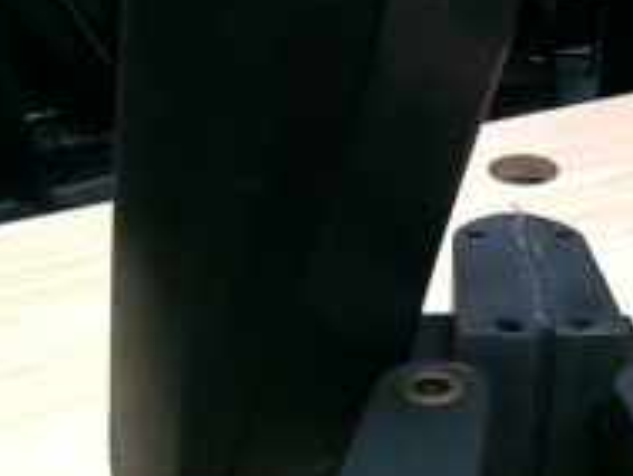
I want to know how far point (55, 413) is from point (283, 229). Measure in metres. 0.305 m
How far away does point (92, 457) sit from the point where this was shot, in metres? 0.324 m
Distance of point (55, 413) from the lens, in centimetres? 35.0 cm
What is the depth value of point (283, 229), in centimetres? 7.7 cm
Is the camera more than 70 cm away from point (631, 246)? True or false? False
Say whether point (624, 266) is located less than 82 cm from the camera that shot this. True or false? True
